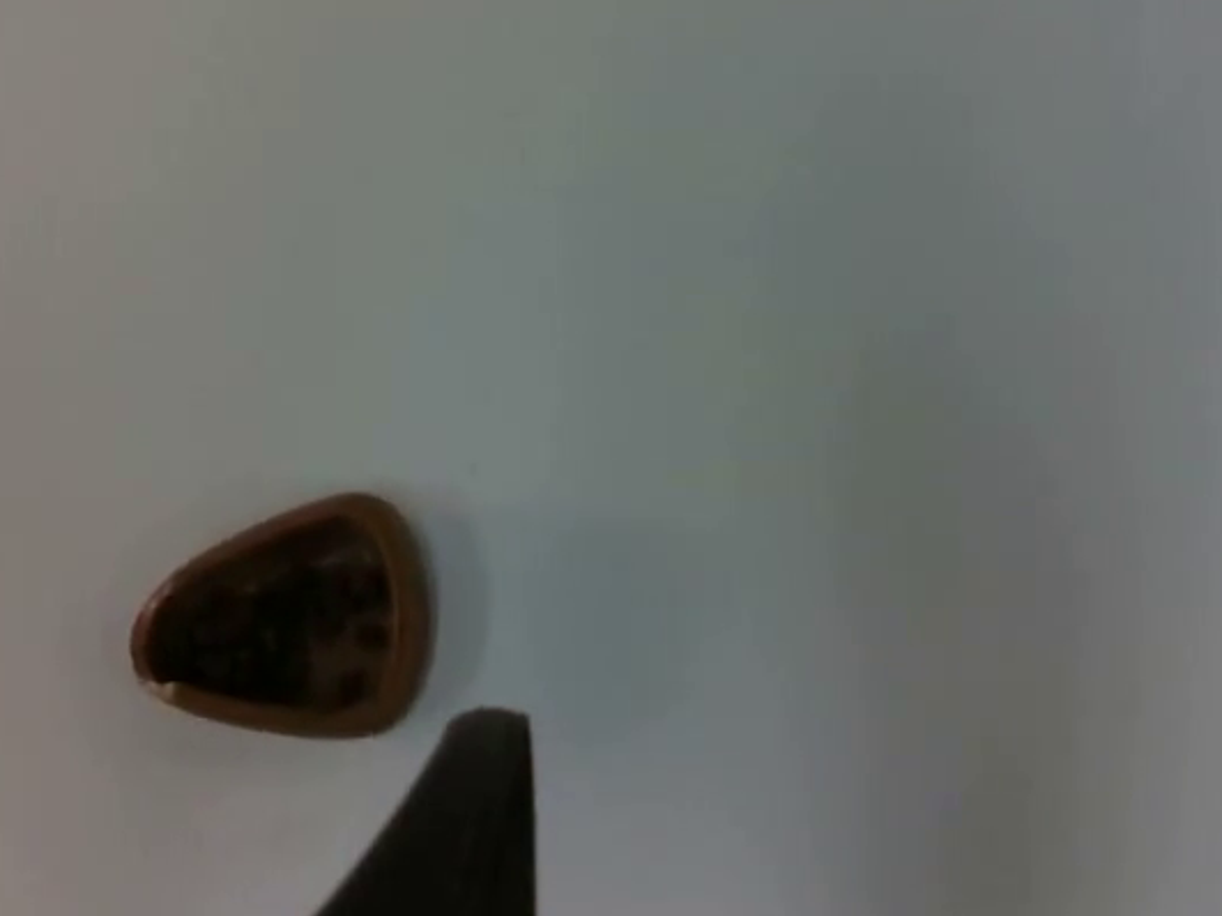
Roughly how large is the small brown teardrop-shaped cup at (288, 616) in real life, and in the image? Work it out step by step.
True size: about 9.4 cm
Endpoints: (136, 616), (429, 616)
Size in the image = 429 - 136 = 293 px
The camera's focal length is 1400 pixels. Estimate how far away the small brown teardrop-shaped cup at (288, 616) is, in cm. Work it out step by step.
Depth = focal length * true size / size in the image = 1400 * 9.4 / 293 = 44.9 cm
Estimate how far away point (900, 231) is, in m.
0.47
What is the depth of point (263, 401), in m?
0.48
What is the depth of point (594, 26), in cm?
51.9
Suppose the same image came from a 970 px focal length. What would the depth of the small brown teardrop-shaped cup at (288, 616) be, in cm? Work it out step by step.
Depth = focal length * true size / size in the image = 970 * 9.4 / 293 = 31.1 cm
